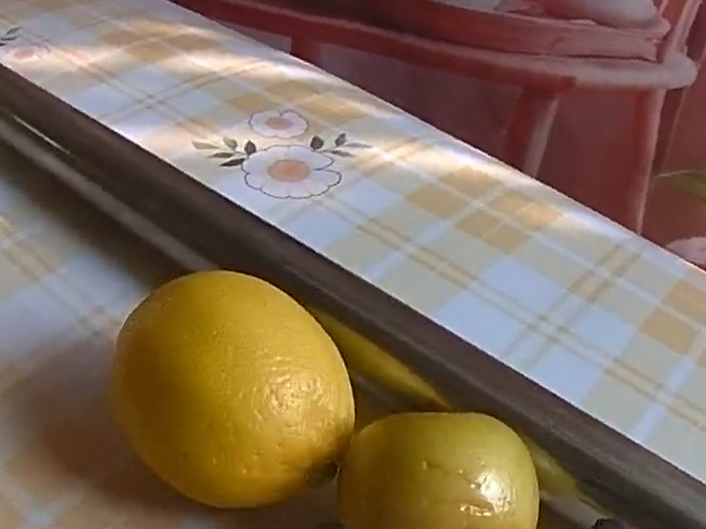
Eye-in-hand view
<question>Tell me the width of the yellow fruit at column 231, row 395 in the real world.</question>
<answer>0.052 meters.</answer>
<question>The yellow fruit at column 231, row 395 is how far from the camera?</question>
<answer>0.171 meters.</answer>
